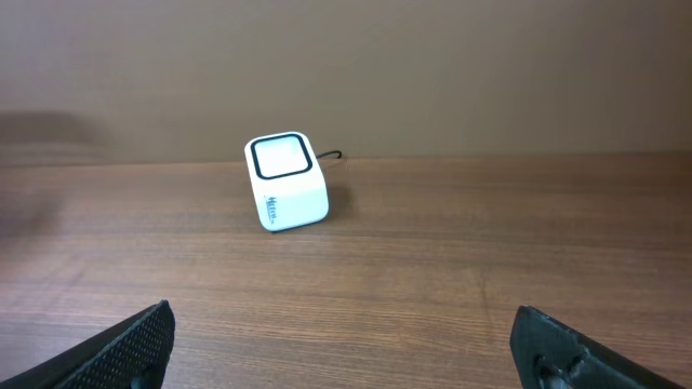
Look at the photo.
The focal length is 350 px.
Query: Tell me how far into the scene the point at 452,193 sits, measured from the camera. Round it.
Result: 49 centimeters from the camera.
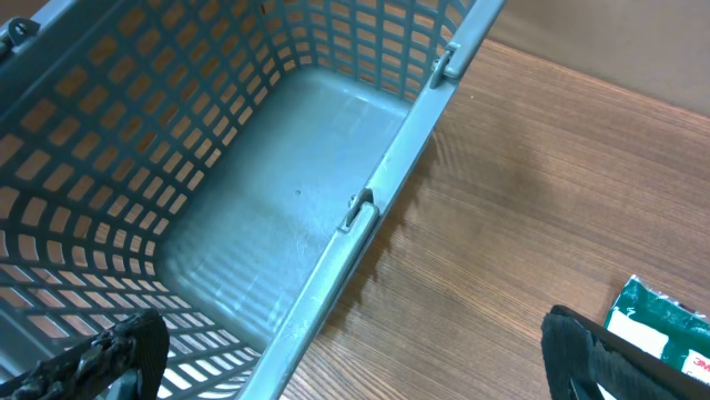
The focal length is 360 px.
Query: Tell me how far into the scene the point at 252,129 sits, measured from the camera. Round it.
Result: 50 centimeters from the camera.
